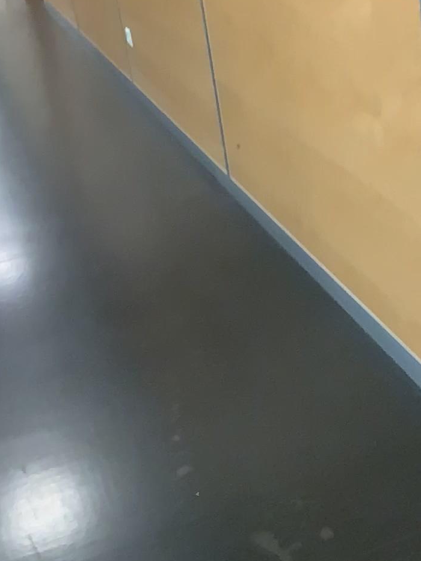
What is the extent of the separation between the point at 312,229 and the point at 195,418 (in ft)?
2.46

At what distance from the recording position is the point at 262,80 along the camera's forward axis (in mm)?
2917

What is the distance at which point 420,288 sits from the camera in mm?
2247

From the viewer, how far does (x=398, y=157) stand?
85.0 inches

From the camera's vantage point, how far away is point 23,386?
8.80 ft

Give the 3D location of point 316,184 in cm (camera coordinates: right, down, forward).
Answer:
(30, -27, 272)

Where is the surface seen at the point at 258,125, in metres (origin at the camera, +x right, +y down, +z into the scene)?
(0.15, -0.50, 3.08)

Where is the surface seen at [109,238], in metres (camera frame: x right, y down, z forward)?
(-0.36, -0.15, 3.47)

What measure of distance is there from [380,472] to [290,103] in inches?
43.8

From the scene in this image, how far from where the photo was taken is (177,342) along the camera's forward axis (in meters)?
2.78

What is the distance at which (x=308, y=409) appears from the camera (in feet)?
7.87

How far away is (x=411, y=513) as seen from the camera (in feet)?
6.65

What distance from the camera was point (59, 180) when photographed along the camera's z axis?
4060 mm

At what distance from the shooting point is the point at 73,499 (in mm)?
2234
